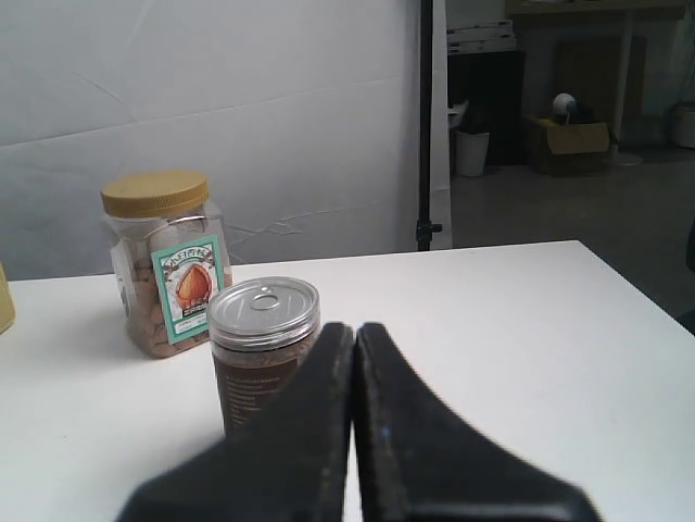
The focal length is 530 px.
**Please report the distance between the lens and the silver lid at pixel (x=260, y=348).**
Approximately 33.9 cm

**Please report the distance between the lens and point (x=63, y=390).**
Approximately 49.2 cm

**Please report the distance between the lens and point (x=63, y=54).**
Approximately 86.0 cm

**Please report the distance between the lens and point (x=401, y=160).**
Approximately 99.1 cm

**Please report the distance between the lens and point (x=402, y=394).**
Approximately 8.4 cm

